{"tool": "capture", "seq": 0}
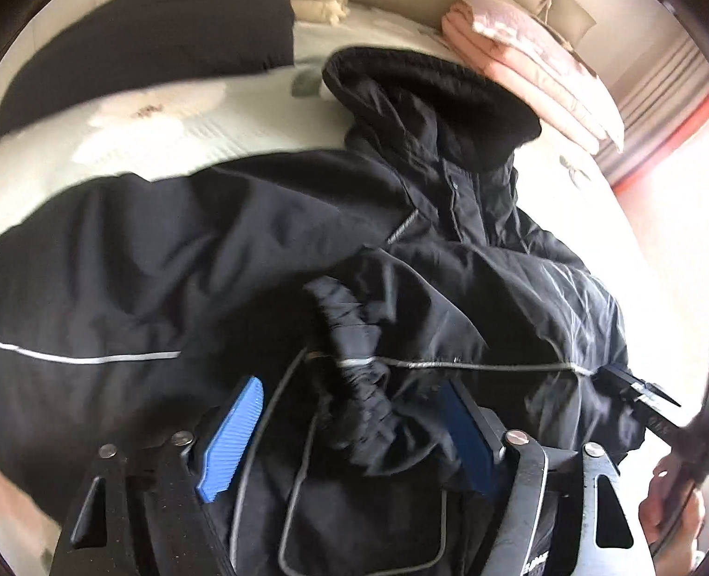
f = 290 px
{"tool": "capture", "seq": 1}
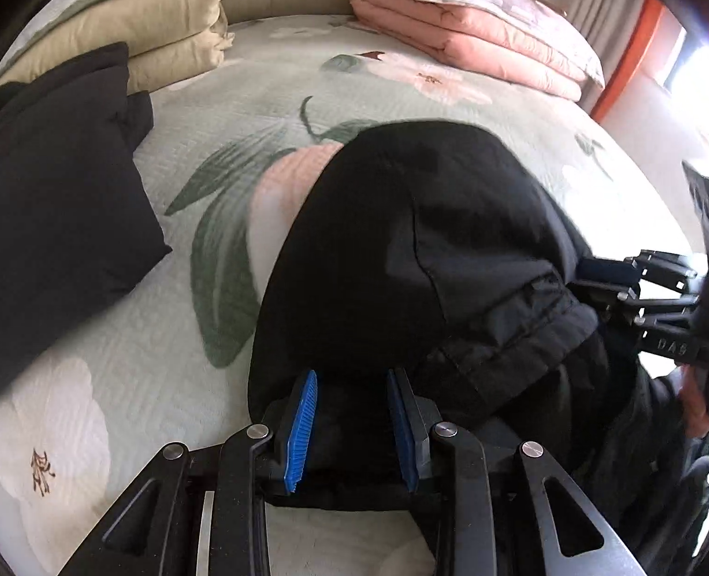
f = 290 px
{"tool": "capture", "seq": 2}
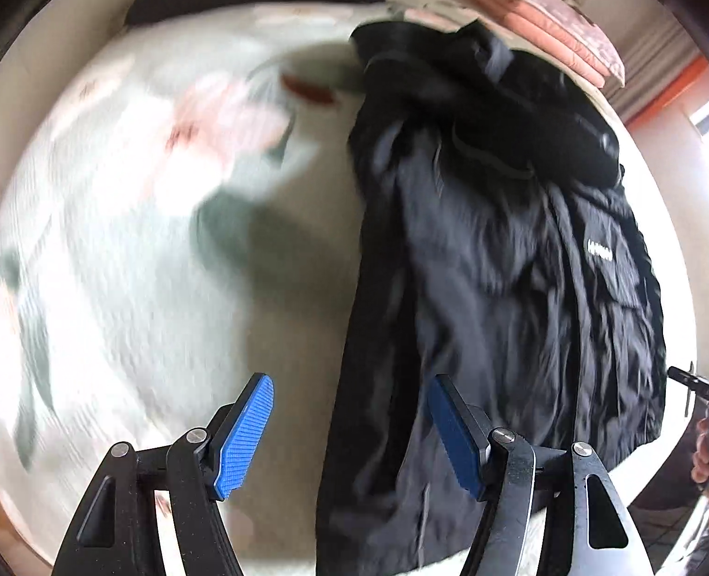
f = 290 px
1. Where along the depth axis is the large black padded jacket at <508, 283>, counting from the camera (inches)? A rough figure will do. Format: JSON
{"answer_in": 8}
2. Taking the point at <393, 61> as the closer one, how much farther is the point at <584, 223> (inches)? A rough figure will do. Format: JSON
{"answer_in": 2}
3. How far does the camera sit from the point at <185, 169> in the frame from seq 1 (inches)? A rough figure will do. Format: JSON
{"answer_in": 7}
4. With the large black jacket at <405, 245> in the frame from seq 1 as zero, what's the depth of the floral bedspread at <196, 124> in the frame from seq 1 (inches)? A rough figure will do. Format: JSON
{"answer_in": 4}
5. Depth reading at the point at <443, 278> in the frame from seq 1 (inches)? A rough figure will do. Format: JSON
{"answer_in": 5}
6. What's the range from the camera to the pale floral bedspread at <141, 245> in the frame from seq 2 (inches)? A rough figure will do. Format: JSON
{"answer_in": 7}
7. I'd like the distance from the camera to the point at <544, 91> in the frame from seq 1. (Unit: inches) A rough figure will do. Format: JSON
{"answer_in": 20}
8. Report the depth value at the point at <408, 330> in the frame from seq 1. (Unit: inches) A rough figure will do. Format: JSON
{"answer_in": 4}
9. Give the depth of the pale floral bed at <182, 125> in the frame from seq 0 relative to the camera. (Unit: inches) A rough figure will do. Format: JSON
{"answer_in": 8}
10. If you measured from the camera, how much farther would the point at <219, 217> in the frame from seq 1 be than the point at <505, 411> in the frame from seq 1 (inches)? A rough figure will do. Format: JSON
{"answer_in": 2}
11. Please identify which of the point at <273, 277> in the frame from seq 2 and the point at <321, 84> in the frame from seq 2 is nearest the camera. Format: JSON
{"answer": "point at <273, 277> in the frame from seq 2"}
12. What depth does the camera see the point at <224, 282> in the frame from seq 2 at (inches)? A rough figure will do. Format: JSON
{"answer_in": 7}
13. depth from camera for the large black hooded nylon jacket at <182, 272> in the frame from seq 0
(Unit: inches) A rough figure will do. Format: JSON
{"answer_in": 5}
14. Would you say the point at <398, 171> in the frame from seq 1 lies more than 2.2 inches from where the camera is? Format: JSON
{"answer": true}
